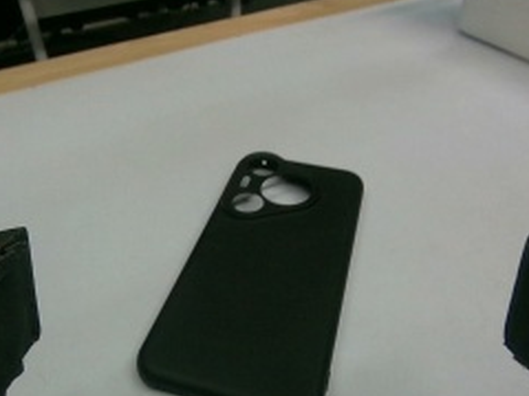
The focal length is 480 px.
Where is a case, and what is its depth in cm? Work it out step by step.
Pixel: (256, 287)
Edge pixels: (187, 260), (339, 306)
Size in the image = √((339 - 187)² + (306 - 260)²) = 159 px
True size ≈ 7.5 cm
Distance from the camera = focal length × true size / size in the image = 480 × 7.5 / 159 = 22.6 cm
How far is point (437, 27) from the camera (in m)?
0.48
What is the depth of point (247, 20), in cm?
55.1
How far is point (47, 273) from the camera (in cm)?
24.5
